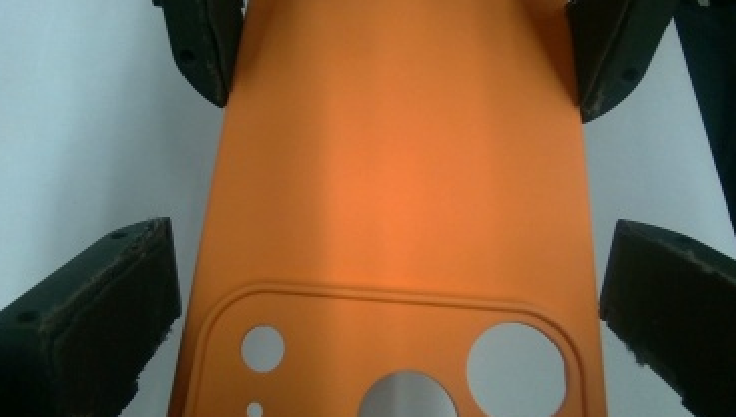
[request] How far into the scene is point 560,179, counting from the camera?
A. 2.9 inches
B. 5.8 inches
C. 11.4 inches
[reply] A
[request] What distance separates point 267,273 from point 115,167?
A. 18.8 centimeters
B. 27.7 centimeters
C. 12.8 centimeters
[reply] C
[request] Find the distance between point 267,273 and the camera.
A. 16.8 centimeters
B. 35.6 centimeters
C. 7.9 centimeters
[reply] C
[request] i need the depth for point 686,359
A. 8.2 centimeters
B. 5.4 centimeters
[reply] A
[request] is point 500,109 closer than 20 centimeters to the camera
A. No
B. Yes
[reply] B
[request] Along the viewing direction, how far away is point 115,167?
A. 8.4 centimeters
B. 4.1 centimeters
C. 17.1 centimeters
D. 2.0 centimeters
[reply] C
